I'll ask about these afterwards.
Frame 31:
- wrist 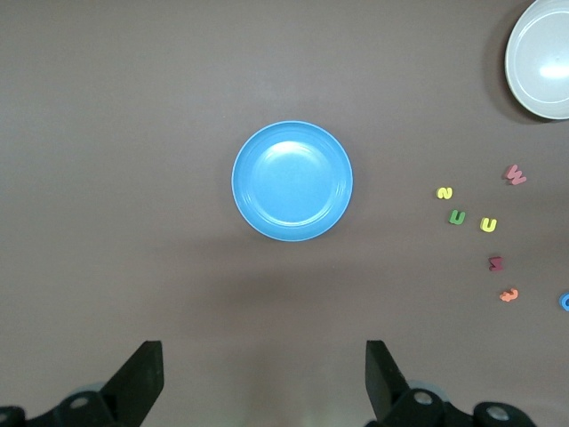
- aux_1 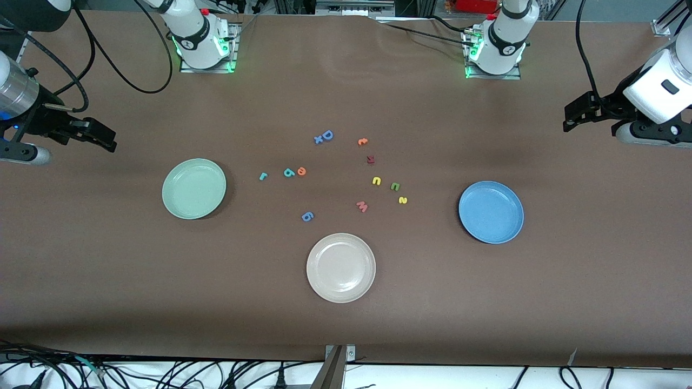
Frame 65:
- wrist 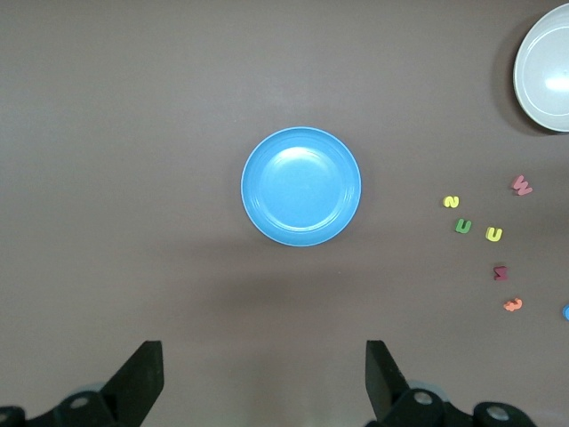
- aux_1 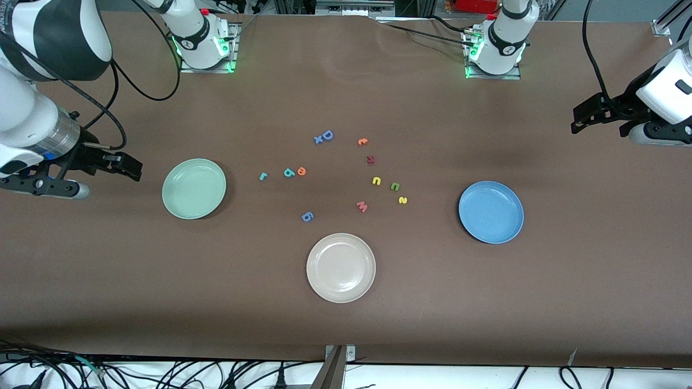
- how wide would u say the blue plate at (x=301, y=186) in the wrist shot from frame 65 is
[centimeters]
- roughly 20.0 cm
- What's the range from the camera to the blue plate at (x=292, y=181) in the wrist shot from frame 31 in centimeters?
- roughly 58.4 cm
